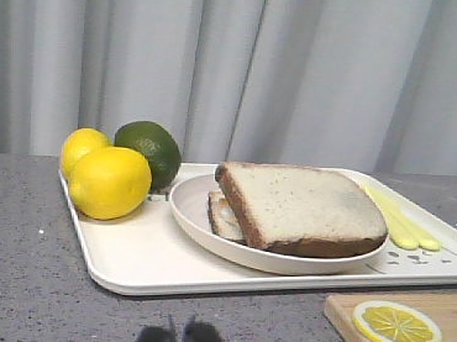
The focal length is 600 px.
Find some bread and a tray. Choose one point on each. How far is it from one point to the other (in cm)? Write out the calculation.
Bread: at (292, 210), depth ~ 50.6 cm
Tray: at (138, 253), depth ~ 50.2 cm
Offset in the image plane ~ 13.3 cm
Depth offset = 50.6 - 50.2 = 0.4 cm
Distance = sqrt(offset in the image plane**2 + depth offset**2) = sqrt(13.3**2 + 0.4**2) = 13.3 cm
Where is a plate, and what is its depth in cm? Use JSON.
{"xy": [190, 194], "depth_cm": 61.0}
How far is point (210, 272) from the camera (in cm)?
48.8
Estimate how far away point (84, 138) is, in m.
0.591
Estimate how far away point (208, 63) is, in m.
0.711
